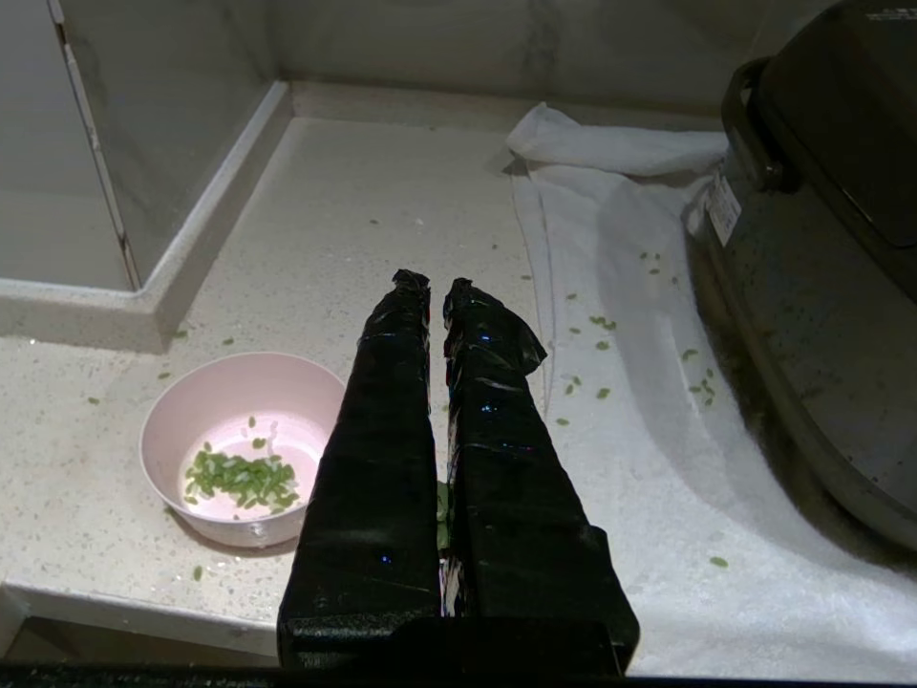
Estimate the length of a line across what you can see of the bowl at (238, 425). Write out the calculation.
Real size ≈ 11.4 cm
Edges: (204, 536), (262, 352)
Size in pixels = √((262 − 204)² + (536 − 352)²) = 193 px
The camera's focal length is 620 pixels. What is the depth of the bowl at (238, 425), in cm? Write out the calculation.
Distance = focal length × real size ÷ size in pixels = 620 × 11.4 ÷ 193 = 36.6 cm
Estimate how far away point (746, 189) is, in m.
0.400
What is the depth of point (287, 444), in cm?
38.9
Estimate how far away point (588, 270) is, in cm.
52.1
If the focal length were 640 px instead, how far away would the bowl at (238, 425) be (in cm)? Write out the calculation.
Distance = focal length × real size ÷ size in pixels = 640 × 11.4 ÷ 193 = 37.8 cm
